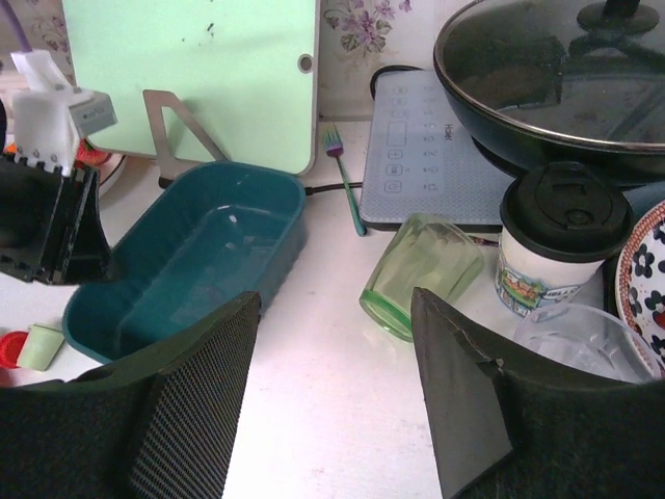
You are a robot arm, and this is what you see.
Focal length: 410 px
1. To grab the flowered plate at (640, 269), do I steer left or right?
right
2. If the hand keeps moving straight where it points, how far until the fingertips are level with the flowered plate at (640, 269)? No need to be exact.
113 millimetres
